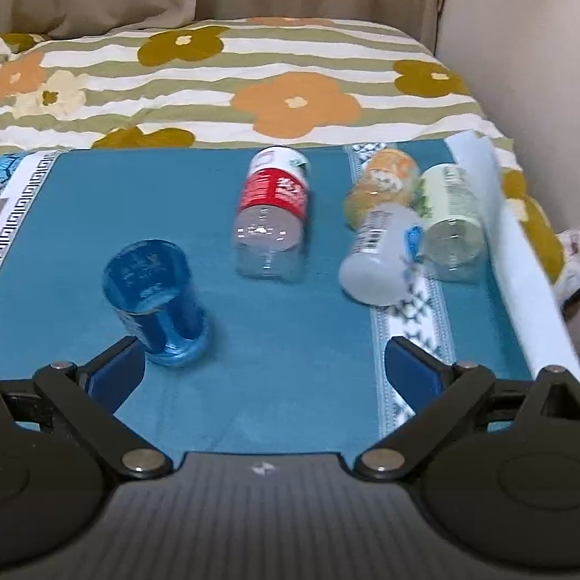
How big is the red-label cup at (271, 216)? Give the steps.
True span: about 13.0 cm
Opposite edges: (266, 278), (277, 146)
Apparent span = sqrt((277 - 266)^2 + (278 - 146)^2) = 132 px
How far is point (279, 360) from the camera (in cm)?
31.9
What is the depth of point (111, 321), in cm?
34.4
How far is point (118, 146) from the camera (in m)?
0.815
